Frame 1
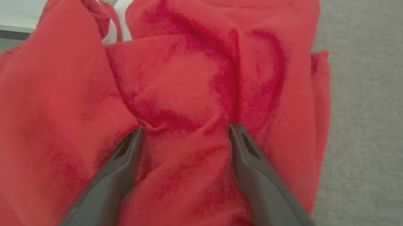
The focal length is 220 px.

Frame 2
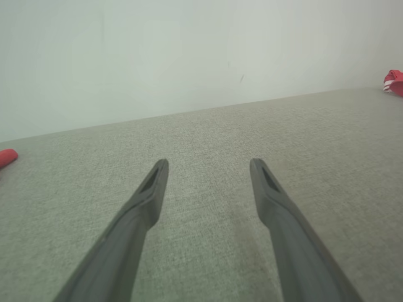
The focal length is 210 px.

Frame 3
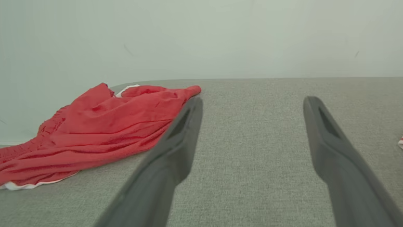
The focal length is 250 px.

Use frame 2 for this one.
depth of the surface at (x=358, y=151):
17.7 cm
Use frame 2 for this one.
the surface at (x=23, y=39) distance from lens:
34.4 cm
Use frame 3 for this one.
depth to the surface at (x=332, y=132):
8.2 cm
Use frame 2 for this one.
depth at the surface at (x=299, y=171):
16.0 cm
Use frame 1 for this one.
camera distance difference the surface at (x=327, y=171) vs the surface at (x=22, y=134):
3.1 cm
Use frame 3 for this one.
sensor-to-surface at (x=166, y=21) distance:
61.9 cm
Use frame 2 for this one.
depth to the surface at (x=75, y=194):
15.8 cm
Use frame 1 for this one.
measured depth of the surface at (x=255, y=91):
11.7 cm
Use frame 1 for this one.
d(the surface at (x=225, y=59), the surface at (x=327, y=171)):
8.2 cm
